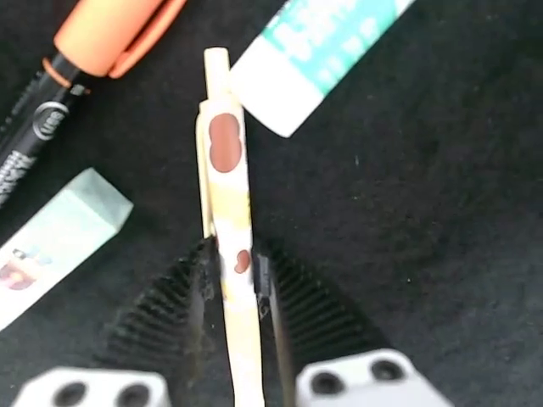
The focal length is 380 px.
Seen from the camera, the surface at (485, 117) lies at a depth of 104 mm.
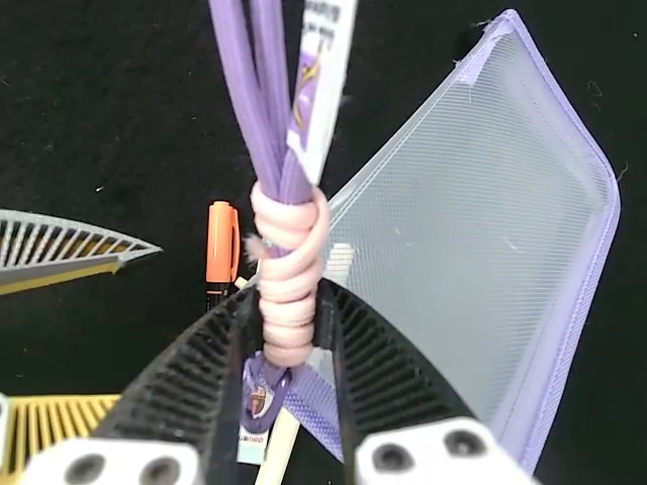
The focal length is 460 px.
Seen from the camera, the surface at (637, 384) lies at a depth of 257 mm.
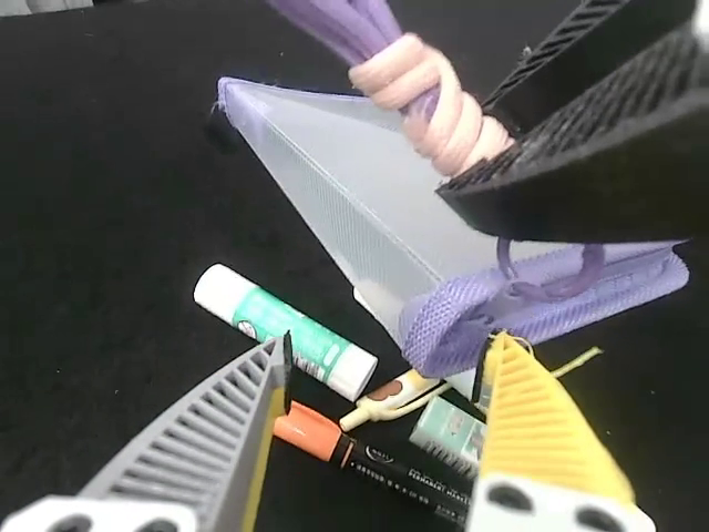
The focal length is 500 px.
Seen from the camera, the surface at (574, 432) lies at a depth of 88 mm.
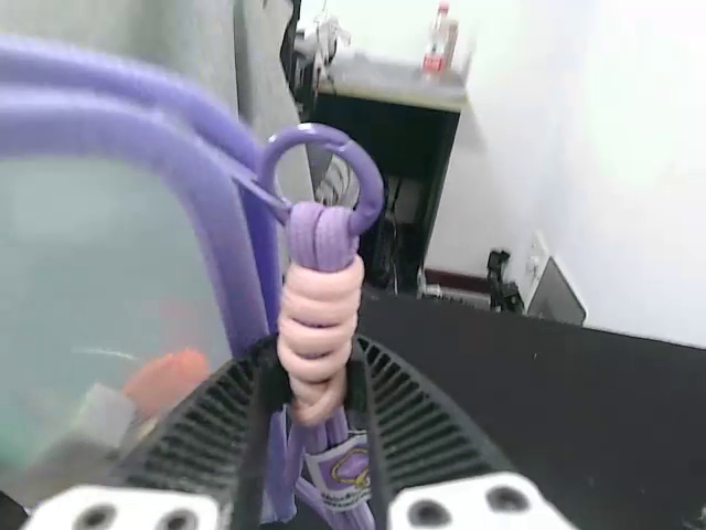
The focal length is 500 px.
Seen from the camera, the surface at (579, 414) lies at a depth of 289 mm.
